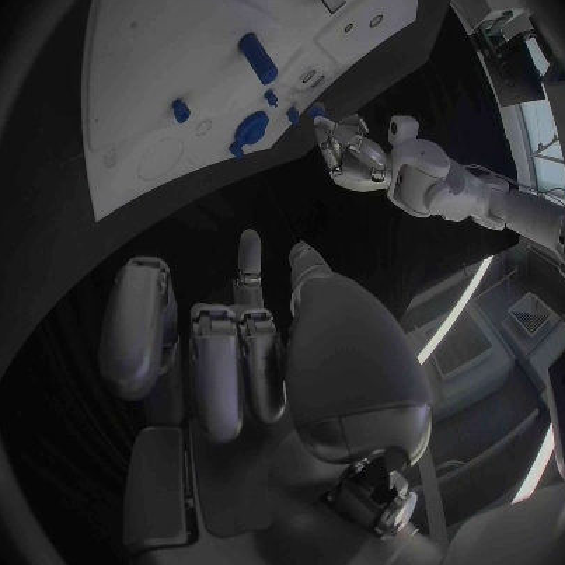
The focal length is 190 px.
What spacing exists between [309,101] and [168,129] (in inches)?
11.30

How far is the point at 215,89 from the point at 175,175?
14.1cm

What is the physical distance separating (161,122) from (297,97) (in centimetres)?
25.0

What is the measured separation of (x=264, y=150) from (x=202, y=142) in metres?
0.236

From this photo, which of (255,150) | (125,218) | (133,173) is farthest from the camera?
(255,150)

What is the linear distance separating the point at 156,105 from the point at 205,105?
0.056m

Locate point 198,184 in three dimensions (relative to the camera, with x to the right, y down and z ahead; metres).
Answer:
(-0.165, -0.154, 0.328)

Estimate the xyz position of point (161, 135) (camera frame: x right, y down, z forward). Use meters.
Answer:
(-0.126, -0.123, 0.150)

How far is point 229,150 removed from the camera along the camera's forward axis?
0.295 metres

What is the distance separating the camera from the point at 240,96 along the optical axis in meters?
0.185

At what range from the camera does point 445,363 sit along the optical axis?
169.5 cm

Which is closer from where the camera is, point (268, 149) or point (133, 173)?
point (133, 173)

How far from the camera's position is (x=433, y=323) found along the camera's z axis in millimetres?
1992

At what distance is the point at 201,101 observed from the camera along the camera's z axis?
0.450ft

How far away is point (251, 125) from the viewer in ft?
0.809

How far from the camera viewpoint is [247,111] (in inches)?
8.87

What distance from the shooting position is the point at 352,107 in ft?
1.631

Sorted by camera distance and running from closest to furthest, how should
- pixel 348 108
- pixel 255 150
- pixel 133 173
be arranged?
pixel 133 173 → pixel 255 150 → pixel 348 108

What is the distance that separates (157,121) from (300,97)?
0.865 ft

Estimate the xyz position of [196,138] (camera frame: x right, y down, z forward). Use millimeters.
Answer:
(-111, -149, 201)

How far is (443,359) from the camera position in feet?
5.623

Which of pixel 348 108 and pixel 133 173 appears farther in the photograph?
pixel 348 108

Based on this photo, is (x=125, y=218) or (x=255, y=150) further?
(x=255, y=150)
